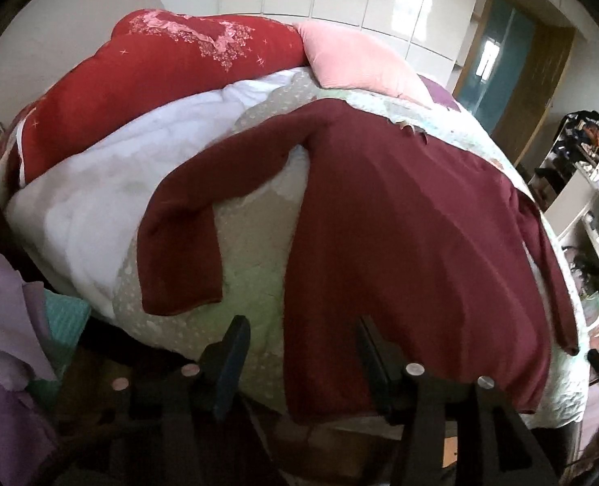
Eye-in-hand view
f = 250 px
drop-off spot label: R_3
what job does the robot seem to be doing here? it looks like it's handling a piece of clothing, probably to fold it.
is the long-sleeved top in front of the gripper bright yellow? no, the long-sleeved top is dark red.
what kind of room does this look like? a bedroom
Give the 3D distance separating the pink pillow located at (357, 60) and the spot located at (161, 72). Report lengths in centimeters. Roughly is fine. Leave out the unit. 50
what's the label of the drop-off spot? R_3
